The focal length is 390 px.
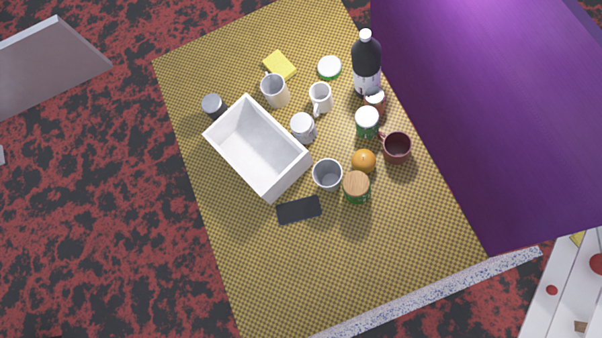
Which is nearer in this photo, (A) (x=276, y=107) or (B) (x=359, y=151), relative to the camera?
(B) (x=359, y=151)

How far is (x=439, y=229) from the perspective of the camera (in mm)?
1170

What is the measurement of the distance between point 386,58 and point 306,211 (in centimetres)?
102.2

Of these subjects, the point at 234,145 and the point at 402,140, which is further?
the point at 234,145

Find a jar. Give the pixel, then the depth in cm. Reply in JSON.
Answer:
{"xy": [356, 187], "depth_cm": 114.0}

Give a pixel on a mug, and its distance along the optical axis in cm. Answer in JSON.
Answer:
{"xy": [396, 147], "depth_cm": 126.3}

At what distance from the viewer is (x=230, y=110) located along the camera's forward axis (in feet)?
4.195

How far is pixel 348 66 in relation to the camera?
4.539 ft

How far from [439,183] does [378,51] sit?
443 mm

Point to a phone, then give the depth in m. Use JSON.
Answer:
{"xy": [298, 210], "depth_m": 1.256}

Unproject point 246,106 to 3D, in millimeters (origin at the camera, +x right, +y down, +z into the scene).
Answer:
(-186, -213, 1326)

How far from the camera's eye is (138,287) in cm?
197.5

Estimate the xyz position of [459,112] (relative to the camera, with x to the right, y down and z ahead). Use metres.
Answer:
(0.546, -0.196, 1.349)

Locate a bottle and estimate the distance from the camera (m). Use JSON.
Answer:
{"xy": [365, 63], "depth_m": 1.113}

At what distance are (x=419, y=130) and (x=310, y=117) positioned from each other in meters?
0.862

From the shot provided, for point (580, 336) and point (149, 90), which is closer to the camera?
point (580, 336)

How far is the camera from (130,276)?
1.998m

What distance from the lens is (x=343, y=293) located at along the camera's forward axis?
1166mm

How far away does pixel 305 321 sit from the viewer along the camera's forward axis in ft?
3.814

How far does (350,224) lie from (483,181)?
555mm

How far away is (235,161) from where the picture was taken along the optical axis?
1351 millimetres
